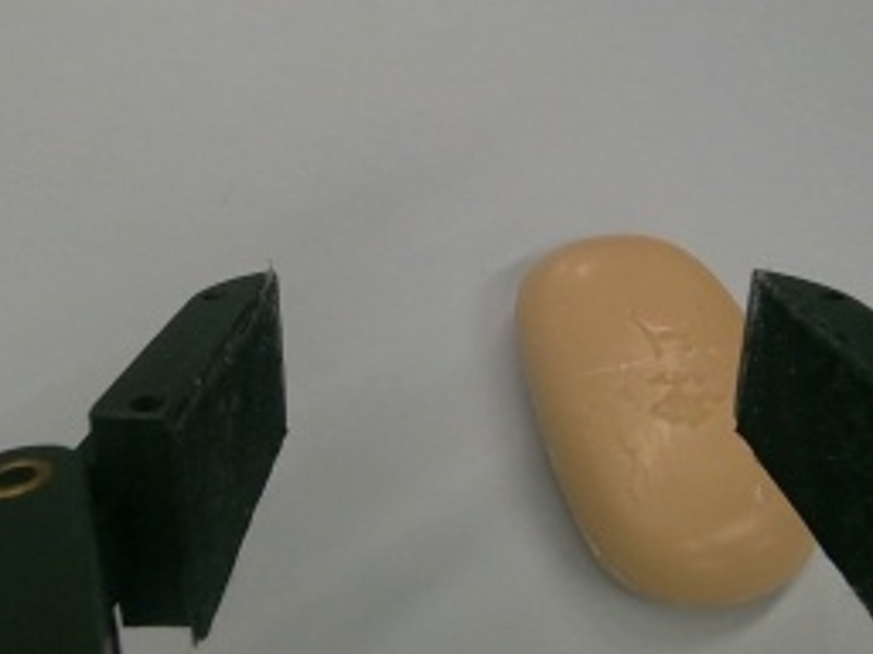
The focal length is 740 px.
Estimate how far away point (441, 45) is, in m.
0.27
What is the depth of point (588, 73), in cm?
26.3
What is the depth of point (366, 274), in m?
0.21
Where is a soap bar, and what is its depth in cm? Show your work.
Location: (656, 417)
Edge pixels: (597, 238), (714, 605)
Span in the image = √((714 - 597)² + (605 - 238)²) = 385 px
Actual span ≈ 8.7 cm
Depth = focal length × actual span / span in the image = 740 × 8.7 / 385 = 16.7 cm
